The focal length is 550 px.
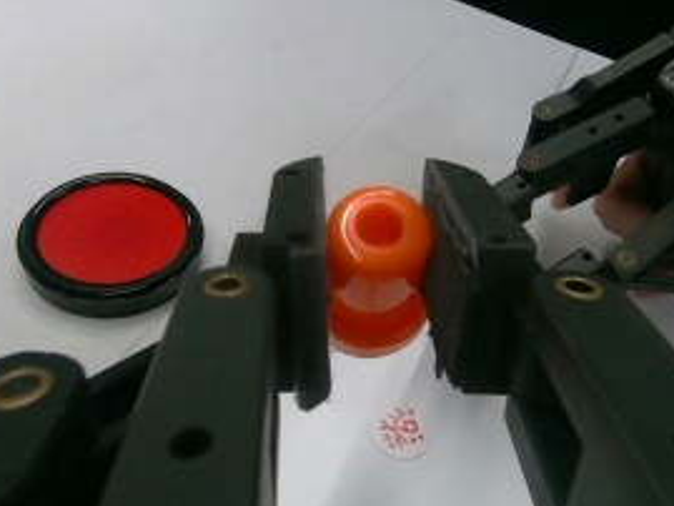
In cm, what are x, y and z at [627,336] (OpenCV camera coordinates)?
(3.5, 1.0, 6.5)

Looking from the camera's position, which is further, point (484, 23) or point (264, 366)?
point (484, 23)

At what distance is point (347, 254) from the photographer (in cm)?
9.7

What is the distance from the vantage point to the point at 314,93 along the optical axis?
33.3 centimetres

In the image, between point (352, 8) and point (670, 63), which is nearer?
point (670, 63)

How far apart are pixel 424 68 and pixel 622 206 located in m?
0.198

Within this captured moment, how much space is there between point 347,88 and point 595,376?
310 millimetres

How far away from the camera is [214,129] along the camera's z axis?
0.290 meters

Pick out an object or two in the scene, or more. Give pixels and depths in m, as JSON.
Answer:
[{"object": "orange stamp", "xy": [377, 266], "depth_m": 0.096}]

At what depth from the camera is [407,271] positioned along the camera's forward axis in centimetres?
9.8

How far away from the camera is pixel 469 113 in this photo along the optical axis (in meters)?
0.353

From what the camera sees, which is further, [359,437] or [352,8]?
[352,8]

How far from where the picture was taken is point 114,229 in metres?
0.214

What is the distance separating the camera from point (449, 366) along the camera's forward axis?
8.9 cm

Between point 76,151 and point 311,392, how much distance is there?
0.222 m

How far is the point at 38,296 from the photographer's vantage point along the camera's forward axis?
20.1cm

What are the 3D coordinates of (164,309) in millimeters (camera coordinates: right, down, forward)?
(-66, 22, 208)

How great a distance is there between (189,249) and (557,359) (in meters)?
0.170
